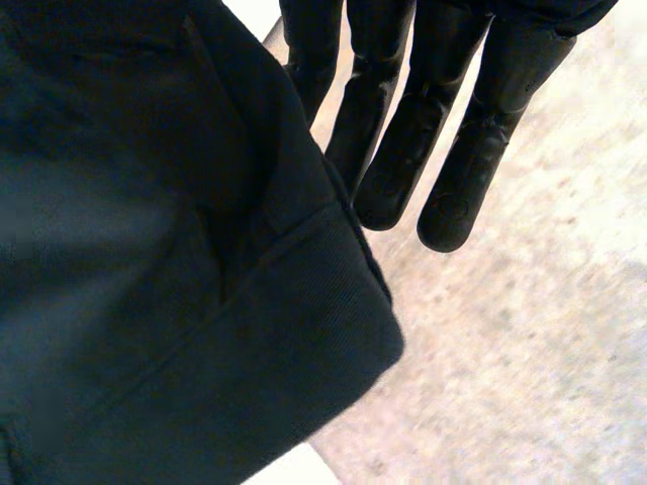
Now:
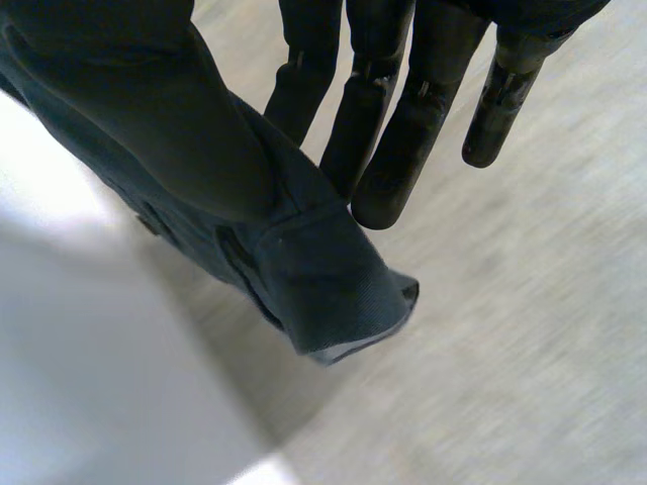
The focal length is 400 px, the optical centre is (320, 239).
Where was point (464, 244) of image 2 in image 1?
[478, 303]
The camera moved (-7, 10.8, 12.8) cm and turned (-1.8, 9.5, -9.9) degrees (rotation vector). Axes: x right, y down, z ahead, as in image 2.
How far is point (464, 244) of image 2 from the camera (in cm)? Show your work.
Match in image 1: (478, 303)
Lens distortion: small
With the camera's turn undone = (478, 303) rotated by (1.8, -9.5, 9.9) degrees = (394, 307)
Shift in x = 394 - 464 = -70 px
Pixels from centre = 394 - 320 = 74 px
Depth = (focal length * move right - pixels from centre * move ahead) / shift = (400 * (-7) - 74 * 12.8) / (-70) = (-2800 - 947.2) / (-70) = -3747.2 / (-70) = 53.5 cm
